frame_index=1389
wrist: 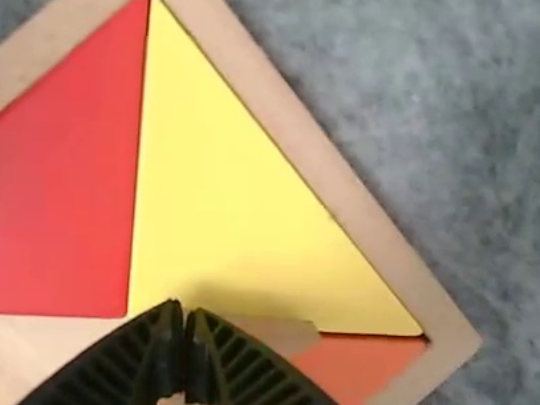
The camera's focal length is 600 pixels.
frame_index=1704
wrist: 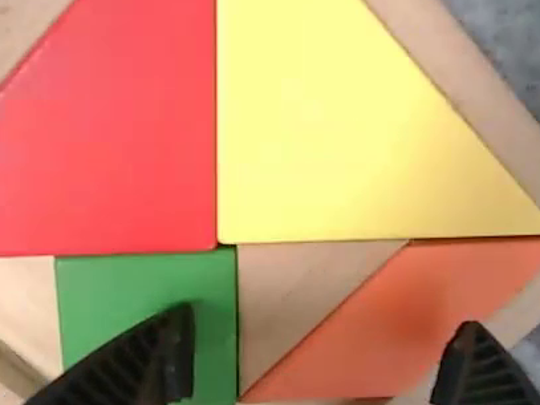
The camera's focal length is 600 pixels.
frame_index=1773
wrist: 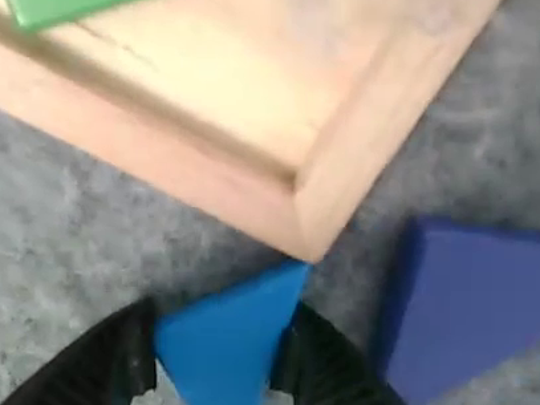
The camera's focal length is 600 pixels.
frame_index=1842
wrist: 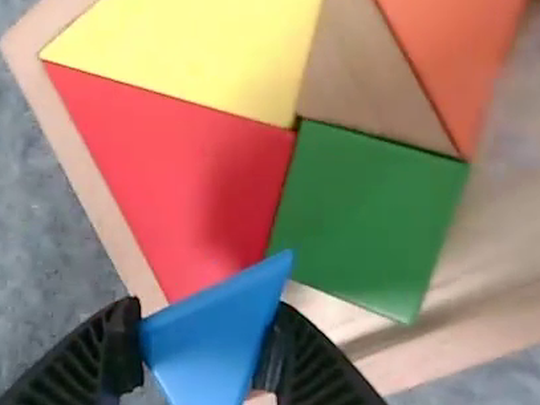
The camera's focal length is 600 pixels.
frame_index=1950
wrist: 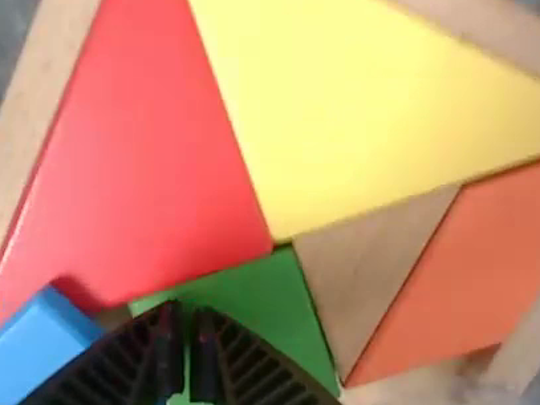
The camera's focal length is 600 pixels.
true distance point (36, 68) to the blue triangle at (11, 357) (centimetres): 5.7
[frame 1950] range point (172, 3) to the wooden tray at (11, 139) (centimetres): 4.0
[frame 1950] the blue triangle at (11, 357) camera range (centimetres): 11.7
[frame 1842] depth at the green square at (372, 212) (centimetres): 12.8
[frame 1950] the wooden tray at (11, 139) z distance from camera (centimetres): 11.3
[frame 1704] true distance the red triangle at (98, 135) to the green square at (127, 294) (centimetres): 3.1
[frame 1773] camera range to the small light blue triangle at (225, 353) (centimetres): 11.4
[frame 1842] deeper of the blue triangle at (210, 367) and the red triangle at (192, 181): red triangle
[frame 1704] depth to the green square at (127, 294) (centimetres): 11.4
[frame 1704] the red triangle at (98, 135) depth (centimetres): 10.5
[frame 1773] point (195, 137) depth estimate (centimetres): 9.9
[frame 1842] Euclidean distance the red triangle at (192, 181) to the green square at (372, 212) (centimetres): 4.3
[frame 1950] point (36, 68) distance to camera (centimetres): 11.1
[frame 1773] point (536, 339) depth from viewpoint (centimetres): 11.8
